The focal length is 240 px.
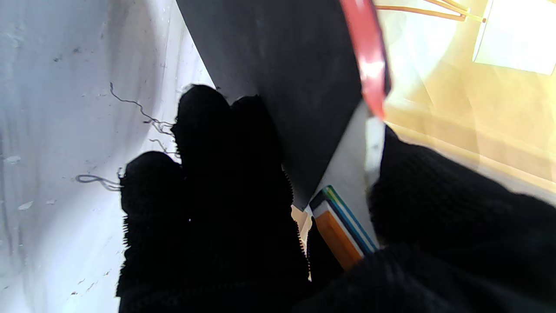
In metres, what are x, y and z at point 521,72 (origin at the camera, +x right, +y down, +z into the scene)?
(0.536, -0.183, 0.510)

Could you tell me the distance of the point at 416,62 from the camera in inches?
21.12

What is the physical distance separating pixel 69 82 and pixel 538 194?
0.723 metres

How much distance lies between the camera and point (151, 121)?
0.204 metres

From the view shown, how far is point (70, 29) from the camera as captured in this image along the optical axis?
11.9 cm

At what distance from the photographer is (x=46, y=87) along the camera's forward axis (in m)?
0.118

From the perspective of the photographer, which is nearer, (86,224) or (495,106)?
(86,224)

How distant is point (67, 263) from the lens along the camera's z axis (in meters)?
0.175

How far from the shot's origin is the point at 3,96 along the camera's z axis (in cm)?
10.3

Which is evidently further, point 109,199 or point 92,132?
point 109,199

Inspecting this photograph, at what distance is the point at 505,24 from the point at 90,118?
80.3 centimetres

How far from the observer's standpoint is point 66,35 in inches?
4.64

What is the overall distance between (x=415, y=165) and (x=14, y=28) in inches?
6.46

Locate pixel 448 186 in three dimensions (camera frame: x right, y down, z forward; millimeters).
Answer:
(44, 8, 61)

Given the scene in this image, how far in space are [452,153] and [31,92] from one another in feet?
2.020

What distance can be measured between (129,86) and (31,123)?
62mm

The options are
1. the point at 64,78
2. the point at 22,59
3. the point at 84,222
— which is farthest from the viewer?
the point at 84,222

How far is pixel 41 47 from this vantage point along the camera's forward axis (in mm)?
110

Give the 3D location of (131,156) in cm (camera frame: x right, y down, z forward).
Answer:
(-12.0, 0.0, 19.6)

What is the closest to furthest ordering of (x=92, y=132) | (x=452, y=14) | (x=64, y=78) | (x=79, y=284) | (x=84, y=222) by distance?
(x=64, y=78)
(x=92, y=132)
(x=84, y=222)
(x=79, y=284)
(x=452, y=14)

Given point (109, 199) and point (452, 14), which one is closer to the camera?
point (109, 199)

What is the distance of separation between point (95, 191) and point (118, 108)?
6.5 centimetres

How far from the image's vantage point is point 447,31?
0.545m
